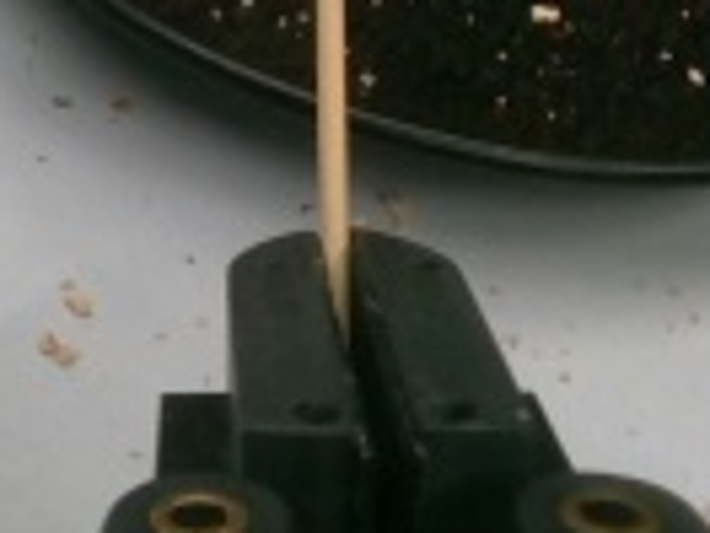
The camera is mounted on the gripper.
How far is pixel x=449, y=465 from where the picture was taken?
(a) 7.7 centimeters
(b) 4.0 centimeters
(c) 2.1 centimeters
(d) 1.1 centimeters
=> a
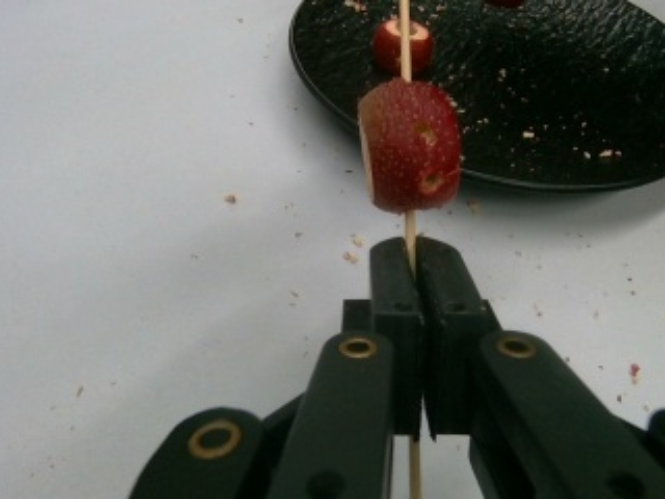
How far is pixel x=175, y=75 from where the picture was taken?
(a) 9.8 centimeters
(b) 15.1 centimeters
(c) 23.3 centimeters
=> c
